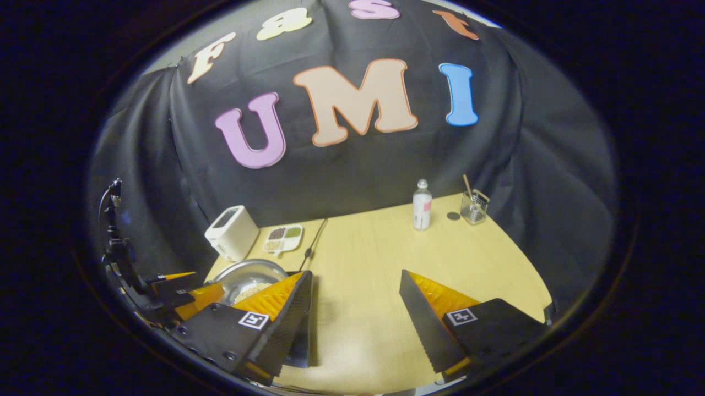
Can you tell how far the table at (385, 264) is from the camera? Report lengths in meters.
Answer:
0.482
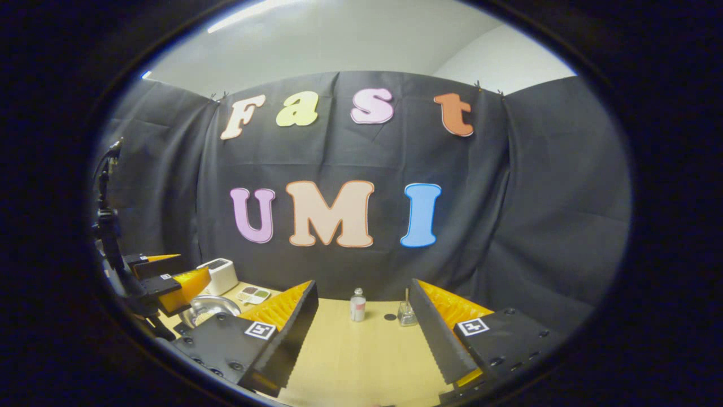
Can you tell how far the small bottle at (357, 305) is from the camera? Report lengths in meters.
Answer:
0.606
